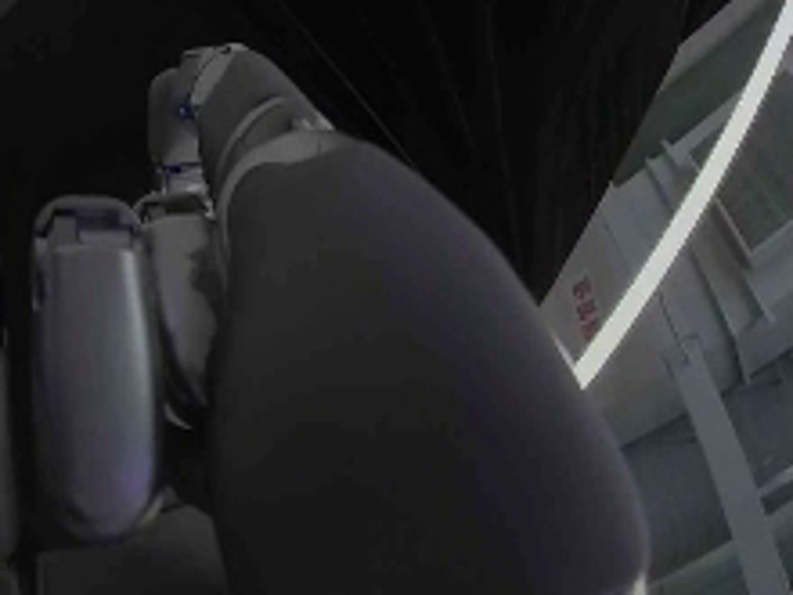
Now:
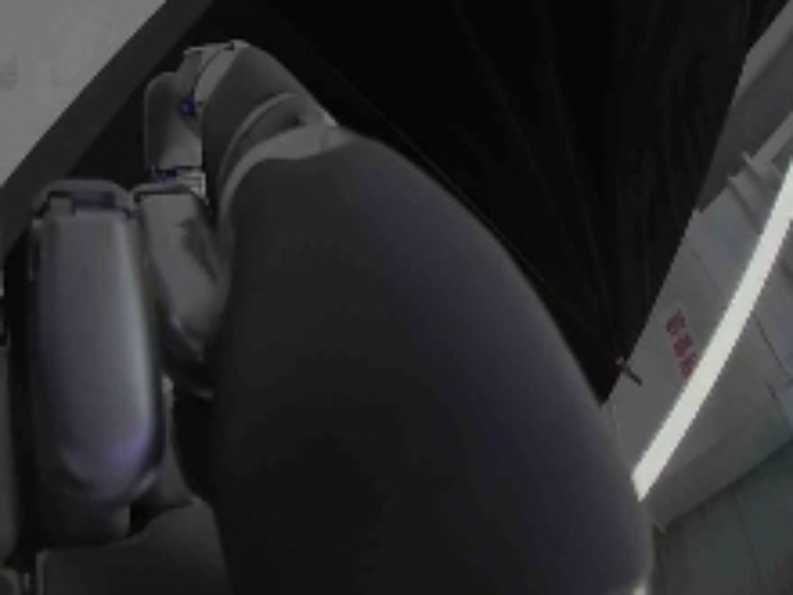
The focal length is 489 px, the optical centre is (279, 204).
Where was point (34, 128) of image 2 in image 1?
out of view
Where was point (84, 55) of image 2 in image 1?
out of view
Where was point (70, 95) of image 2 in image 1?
out of view
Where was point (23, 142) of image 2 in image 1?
out of view
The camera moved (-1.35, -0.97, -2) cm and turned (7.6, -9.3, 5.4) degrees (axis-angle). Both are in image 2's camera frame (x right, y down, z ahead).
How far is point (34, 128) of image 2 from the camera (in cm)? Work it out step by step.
Match in image 1: out of view, so can't triangulate
Depth ≈ 30.3 cm
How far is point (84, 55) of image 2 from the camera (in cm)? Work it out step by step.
Match in image 1: out of view, so can't triangulate
Depth ≈ 32.1 cm
